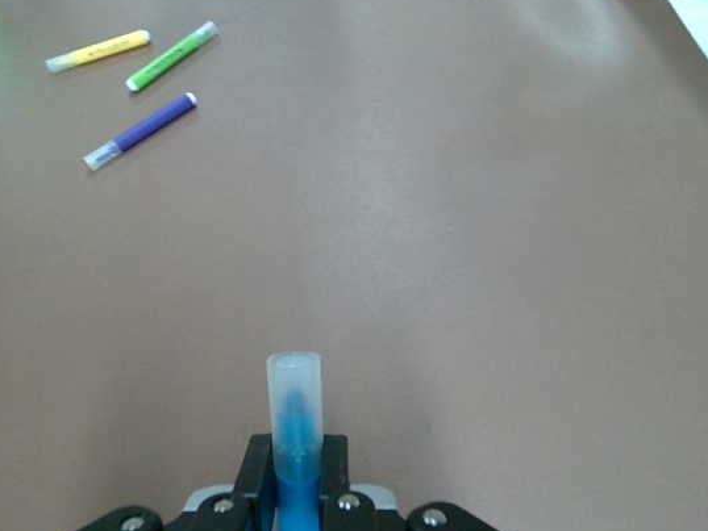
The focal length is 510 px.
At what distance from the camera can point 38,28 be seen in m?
0.697

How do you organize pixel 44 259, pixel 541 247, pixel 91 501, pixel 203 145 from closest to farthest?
pixel 91 501 → pixel 541 247 → pixel 44 259 → pixel 203 145

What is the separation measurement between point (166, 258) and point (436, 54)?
344 mm

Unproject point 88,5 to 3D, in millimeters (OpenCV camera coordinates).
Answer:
(-378, -370, 712)

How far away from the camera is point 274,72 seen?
560 mm

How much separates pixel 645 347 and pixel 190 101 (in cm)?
47.5

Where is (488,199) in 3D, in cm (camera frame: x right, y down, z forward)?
(11.0, -5.4, 42.4)

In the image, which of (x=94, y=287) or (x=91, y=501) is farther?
(x=94, y=287)

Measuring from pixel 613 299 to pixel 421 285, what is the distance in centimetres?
13.3

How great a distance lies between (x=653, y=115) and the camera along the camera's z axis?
17.76 inches

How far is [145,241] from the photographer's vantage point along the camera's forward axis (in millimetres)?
448

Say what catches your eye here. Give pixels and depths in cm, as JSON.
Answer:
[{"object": "blue marker", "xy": [295, 413], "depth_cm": 14.4}]

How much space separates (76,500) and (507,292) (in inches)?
13.02

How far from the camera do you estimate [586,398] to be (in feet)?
1.067

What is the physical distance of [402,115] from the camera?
49.5cm

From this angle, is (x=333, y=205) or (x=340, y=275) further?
(x=333, y=205)

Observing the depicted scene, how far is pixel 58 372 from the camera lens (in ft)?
1.259

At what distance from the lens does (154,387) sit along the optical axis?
36.7 centimetres
